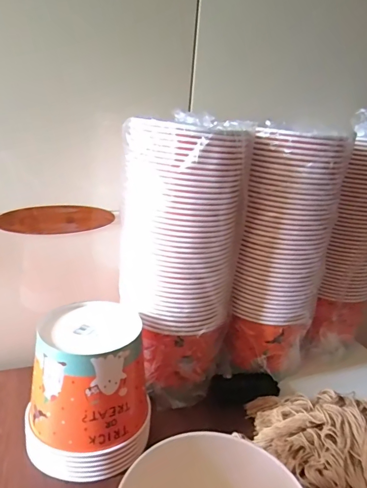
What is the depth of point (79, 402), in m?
0.437
